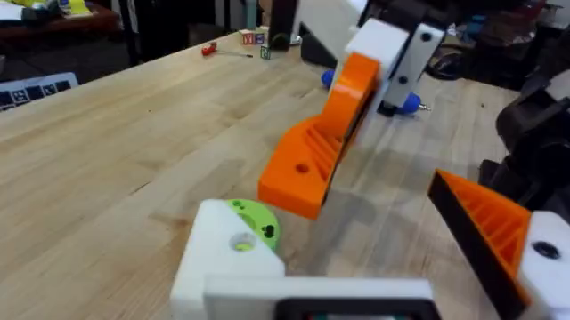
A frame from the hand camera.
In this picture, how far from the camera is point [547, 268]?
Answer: 82 millimeters.
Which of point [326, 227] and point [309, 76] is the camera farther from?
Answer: Point [309, 76].
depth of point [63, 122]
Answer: 516 millimeters.
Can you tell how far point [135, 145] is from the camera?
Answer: 482 millimeters.
